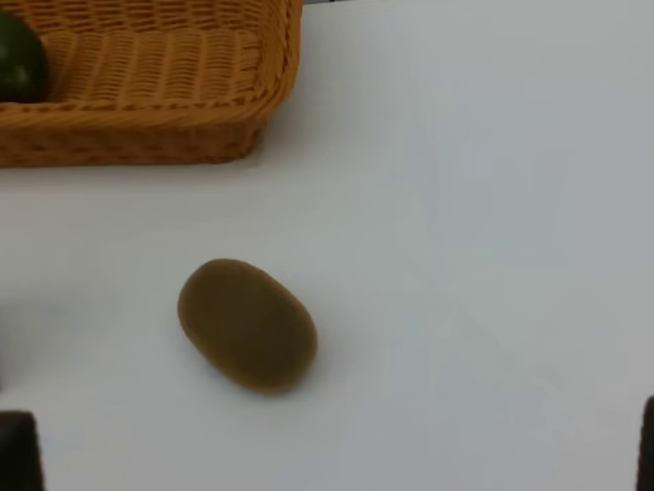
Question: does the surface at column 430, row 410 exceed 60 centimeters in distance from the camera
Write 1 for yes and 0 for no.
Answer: 0

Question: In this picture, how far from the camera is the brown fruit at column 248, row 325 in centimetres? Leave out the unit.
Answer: 42.5

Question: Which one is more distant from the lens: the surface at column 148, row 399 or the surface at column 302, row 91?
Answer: surface at column 302, row 91

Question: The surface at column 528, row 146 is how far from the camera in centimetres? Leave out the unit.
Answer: 56.1

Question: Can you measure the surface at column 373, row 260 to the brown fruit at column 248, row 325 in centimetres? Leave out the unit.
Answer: 10.6

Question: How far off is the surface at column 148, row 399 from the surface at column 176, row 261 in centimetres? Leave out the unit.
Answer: 9.5

